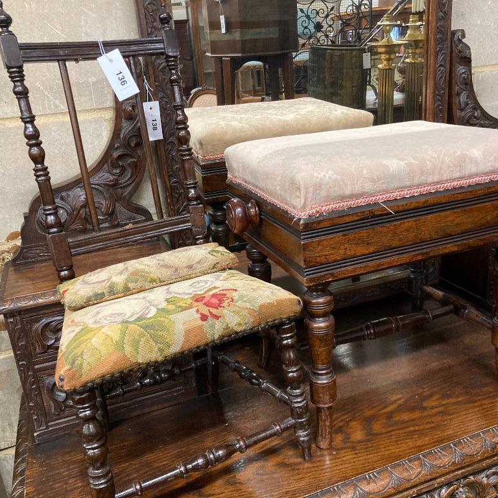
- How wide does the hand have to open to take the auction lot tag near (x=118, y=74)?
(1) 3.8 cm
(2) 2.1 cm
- (1)
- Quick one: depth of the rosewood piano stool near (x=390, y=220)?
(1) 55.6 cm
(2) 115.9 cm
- (2)
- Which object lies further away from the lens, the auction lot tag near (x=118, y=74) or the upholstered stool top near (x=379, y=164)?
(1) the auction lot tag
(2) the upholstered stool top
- (1)
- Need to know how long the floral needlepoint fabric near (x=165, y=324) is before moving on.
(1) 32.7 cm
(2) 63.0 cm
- (1)
